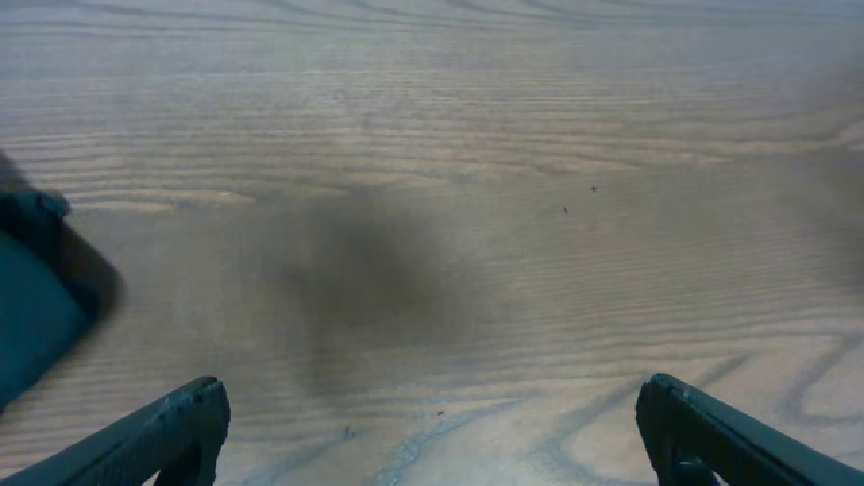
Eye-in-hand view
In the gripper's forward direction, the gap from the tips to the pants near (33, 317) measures 0.134 metres.
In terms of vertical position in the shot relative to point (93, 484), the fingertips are further up.
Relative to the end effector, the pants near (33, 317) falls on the left.
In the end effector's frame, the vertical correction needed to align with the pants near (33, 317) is 0.076 metres down.
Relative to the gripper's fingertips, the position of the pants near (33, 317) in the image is higher.
